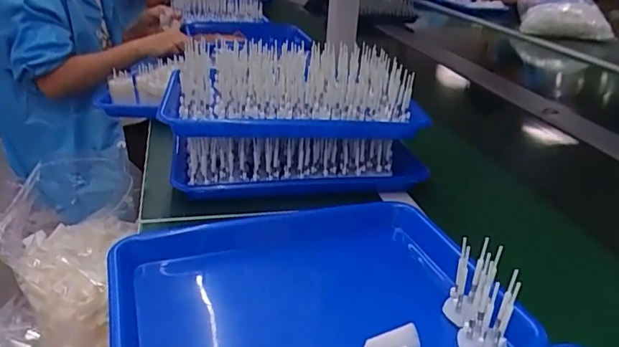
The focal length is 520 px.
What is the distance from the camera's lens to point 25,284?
1002 mm

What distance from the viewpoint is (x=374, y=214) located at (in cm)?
59.3

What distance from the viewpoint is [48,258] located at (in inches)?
39.73

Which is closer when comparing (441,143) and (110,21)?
(441,143)

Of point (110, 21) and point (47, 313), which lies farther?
point (110, 21)

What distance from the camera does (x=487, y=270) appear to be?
1.396 ft

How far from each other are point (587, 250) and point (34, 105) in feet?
3.666

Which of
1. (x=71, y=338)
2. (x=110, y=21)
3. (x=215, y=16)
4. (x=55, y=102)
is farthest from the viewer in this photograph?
(x=215, y=16)

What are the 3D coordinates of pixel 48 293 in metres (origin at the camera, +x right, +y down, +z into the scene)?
(-0.498, 0.229, 0.987)

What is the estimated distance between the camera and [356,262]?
0.652m

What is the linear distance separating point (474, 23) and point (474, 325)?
1789 mm

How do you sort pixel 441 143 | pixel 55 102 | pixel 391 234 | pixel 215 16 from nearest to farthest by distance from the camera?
pixel 391 234 → pixel 441 143 → pixel 55 102 → pixel 215 16

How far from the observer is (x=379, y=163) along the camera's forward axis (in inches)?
27.87

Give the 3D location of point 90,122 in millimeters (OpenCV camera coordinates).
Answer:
(-481, -113, 1138)

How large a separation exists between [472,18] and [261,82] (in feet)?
5.169

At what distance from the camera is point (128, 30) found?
1242 millimetres

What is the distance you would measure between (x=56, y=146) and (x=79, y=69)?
0.651ft

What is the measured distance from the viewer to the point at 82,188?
45.01 inches

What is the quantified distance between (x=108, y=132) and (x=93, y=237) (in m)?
0.235

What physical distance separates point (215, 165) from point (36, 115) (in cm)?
68.8

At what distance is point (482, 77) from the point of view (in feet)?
4.440

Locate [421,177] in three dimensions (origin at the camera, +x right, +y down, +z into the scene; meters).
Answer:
(0.143, 0.005, 0.661)

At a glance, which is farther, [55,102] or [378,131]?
[55,102]
